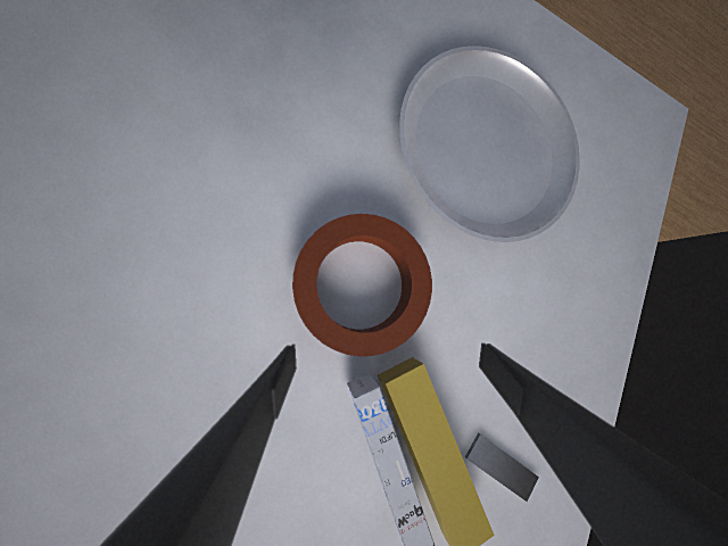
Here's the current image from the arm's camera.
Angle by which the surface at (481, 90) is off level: 0 deg
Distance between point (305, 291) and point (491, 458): 223 millimetres
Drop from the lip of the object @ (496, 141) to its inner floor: 12 millimetres
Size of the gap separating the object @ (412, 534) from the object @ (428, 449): 6 millimetres
